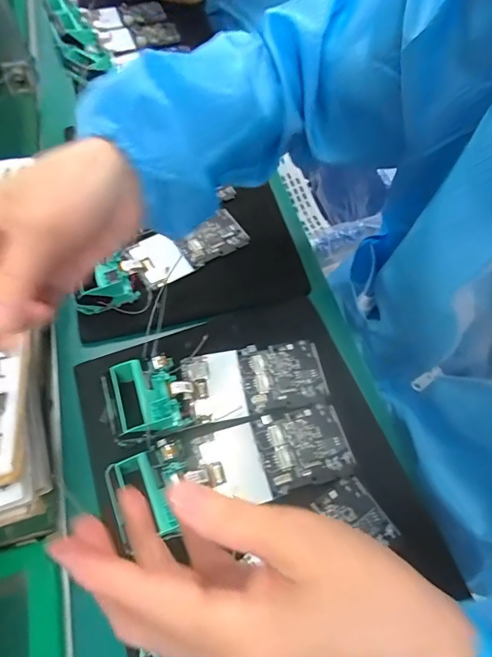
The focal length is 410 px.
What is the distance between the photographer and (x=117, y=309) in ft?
1.41

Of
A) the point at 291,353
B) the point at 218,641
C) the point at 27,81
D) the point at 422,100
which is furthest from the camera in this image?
the point at 27,81

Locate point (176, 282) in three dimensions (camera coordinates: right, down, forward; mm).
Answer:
(-77, -50, 454)

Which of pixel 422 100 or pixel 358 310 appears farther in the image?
pixel 358 310

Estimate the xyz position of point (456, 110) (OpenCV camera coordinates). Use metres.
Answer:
(0.133, -0.138, 0.262)

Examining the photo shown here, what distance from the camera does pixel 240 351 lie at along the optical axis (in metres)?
0.41

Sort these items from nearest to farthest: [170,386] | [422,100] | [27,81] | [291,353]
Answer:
[422,100] < [170,386] < [291,353] < [27,81]

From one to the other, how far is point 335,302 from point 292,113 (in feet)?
0.77

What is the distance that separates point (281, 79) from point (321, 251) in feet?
1.29

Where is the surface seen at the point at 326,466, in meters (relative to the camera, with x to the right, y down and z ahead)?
(0.069, 0.118, 0.353)

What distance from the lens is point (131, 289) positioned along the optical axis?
0.43 metres

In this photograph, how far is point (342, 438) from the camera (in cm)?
36.7

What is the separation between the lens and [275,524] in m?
0.18

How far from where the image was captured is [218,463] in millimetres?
354

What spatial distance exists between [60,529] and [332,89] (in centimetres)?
40.0

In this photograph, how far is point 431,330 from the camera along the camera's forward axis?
0.28 m

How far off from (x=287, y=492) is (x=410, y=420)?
0.401ft

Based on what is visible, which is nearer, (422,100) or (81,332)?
(422,100)

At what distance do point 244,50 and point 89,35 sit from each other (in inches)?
18.65

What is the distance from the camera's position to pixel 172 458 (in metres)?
0.33

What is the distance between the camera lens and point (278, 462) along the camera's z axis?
0.35 m

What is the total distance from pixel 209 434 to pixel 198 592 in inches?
8.19

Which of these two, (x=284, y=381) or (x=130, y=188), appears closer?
(x=130, y=188)
